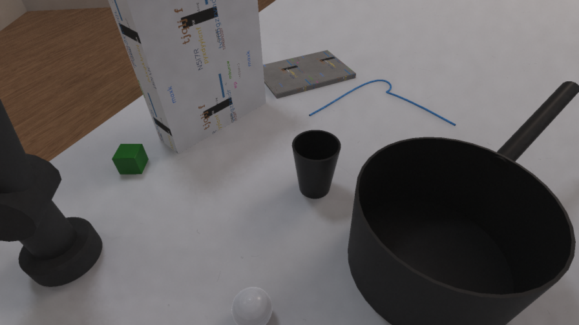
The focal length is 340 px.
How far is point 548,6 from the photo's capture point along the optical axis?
102.4 centimetres

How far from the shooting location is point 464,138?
58.3 cm

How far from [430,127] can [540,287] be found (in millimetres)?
380

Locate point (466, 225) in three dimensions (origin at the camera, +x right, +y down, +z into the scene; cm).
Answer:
(23.5, 8.4, 44.6)

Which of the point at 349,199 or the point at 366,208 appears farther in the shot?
the point at 349,199

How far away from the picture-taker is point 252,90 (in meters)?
0.63

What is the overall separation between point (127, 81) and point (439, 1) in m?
2.14

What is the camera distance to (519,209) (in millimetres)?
382

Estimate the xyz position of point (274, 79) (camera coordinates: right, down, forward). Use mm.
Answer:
(-31, -178, 720)

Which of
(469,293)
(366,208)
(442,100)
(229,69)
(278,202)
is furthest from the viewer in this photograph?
(442,100)

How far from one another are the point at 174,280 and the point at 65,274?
0.12 meters

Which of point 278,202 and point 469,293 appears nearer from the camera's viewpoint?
point 469,293

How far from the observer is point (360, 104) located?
0.67m

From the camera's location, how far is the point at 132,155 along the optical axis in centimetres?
51.5

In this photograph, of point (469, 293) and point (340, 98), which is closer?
point (469, 293)

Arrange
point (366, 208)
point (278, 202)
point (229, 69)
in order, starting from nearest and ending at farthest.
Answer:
point (366, 208) → point (278, 202) → point (229, 69)

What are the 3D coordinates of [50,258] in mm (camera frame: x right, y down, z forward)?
(-275, 111, 387)

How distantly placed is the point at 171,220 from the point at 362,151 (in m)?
0.32

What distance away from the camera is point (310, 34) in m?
0.91

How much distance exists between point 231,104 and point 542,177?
515 millimetres

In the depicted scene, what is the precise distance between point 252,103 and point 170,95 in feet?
0.58

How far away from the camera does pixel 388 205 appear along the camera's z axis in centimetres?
47.4

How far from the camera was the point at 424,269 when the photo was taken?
401 mm
